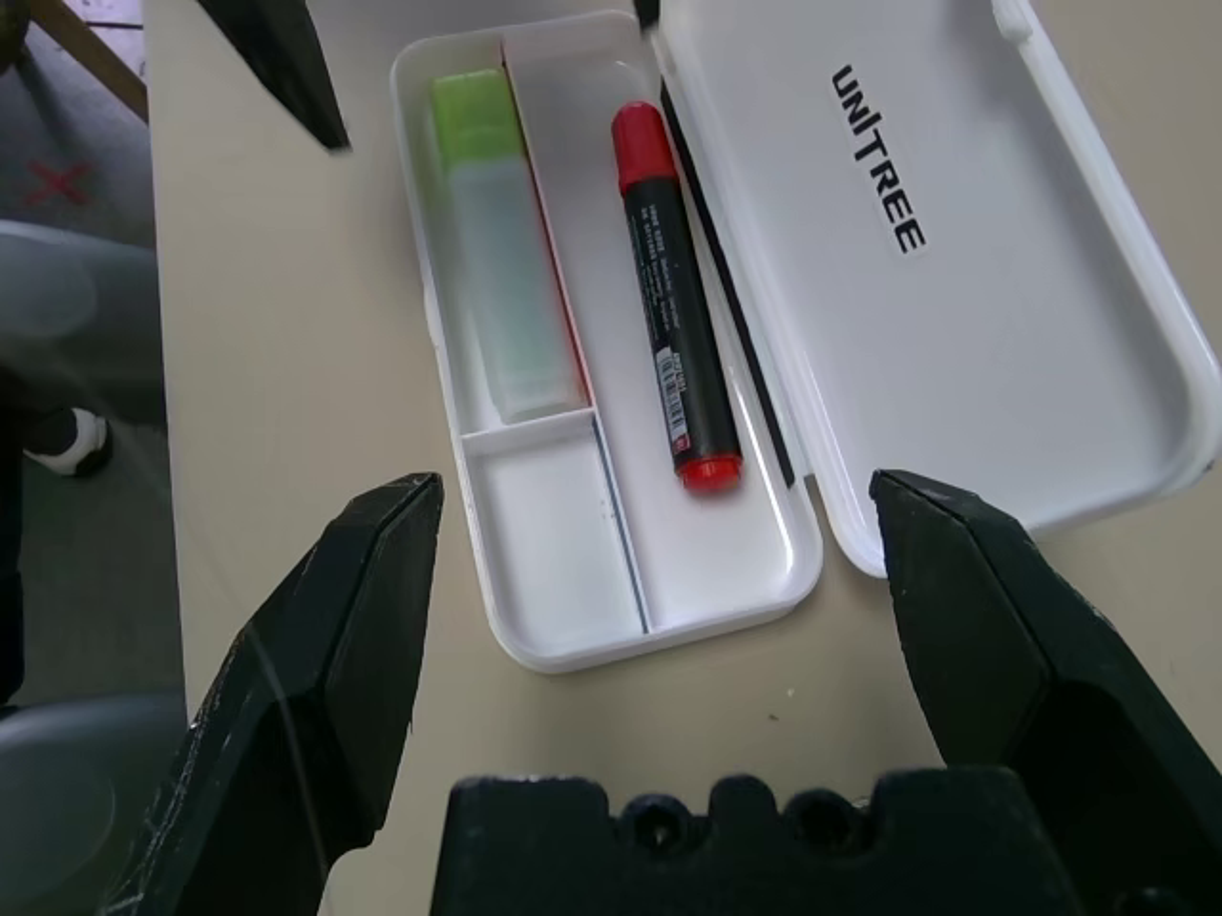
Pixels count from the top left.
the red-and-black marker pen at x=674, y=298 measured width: 0.7 in.
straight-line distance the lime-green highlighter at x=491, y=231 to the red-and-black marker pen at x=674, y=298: 2.3 in.
